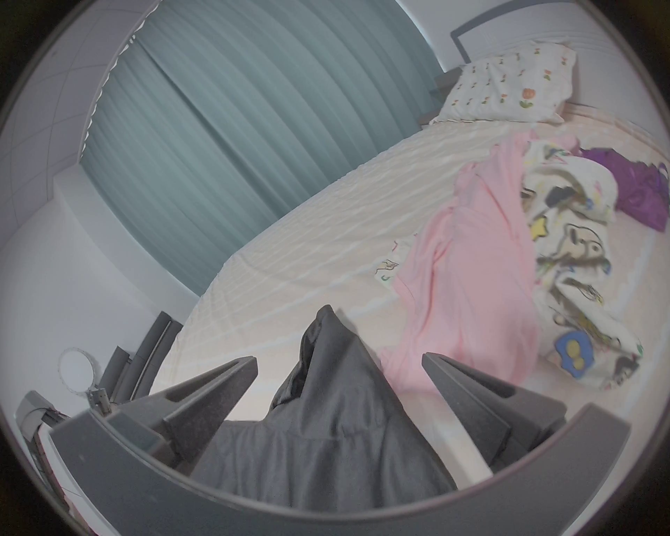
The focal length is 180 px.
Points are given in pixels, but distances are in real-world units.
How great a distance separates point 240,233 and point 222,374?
5.591 feet

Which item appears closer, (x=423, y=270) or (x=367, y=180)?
(x=423, y=270)

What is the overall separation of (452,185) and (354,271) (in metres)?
0.259

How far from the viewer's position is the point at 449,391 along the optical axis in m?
0.064

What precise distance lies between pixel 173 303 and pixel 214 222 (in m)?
1.217

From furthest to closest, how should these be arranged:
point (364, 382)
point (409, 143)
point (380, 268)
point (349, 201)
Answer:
point (409, 143), point (349, 201), point (380, 268), point (364, 382)

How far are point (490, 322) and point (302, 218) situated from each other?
754mm

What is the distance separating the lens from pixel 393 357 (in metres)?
0.161

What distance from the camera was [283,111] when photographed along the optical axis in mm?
935

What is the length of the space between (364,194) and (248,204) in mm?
1174

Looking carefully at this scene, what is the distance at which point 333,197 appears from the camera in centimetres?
70.6

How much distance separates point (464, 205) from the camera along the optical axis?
0.150 m

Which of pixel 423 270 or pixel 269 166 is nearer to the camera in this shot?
pixel 423 270

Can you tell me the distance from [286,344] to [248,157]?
1.373 m

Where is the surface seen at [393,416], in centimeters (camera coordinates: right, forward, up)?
(4.4, 11.0, -11.1)

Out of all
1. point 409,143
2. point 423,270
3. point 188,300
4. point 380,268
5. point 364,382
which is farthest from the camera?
point 188,300

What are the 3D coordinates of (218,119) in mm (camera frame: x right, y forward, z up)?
(-821, 916, 1057)

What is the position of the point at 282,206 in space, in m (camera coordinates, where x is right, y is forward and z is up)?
(-0.414, 1.359, 0.486)

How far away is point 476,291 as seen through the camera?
0.358ft

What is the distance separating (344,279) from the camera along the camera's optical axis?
0.982 feet

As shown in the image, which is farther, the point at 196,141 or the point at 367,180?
the point at 196,141

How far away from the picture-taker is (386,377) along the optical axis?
14.7cm

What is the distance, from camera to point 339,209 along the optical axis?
55.9cm
